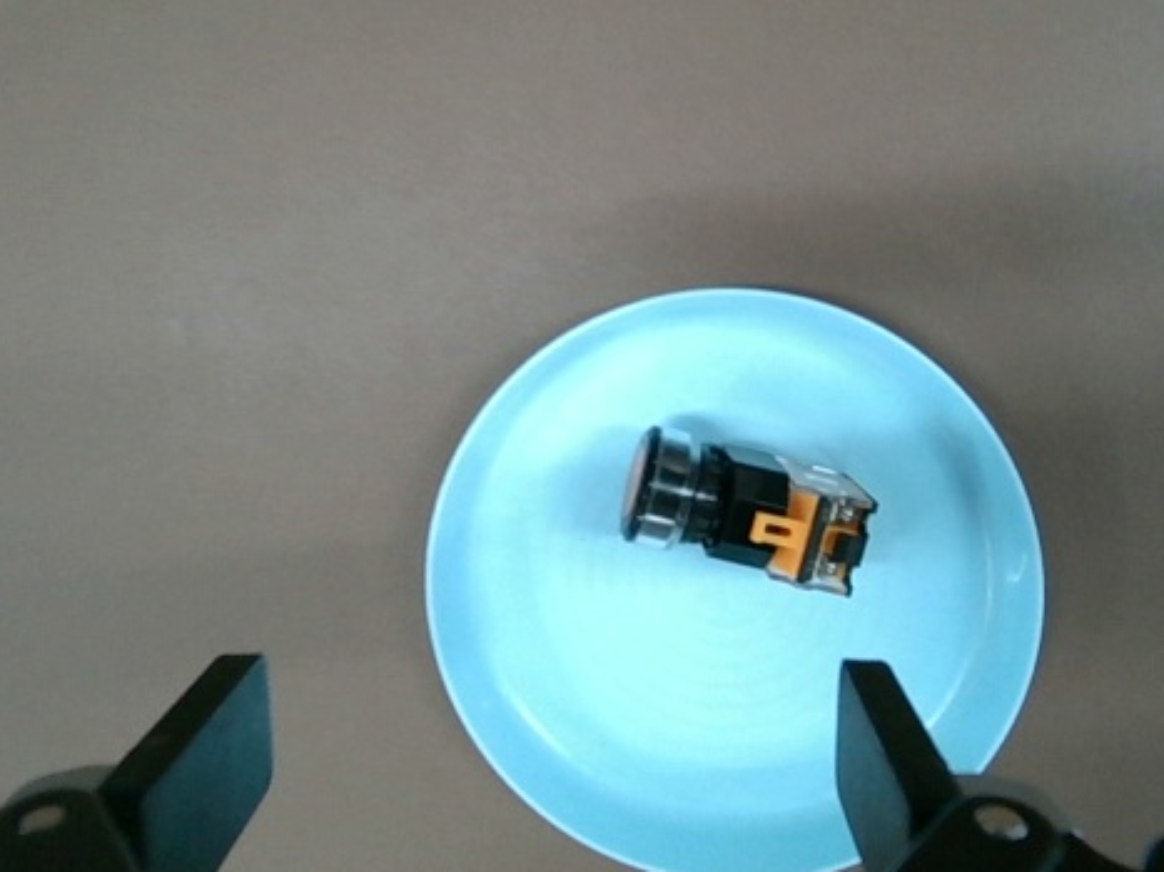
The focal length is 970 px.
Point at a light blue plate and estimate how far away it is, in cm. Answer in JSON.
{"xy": [641, 686], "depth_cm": 31.0}
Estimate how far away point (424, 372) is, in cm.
31.4
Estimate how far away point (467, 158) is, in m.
0.306
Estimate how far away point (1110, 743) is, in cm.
30.2
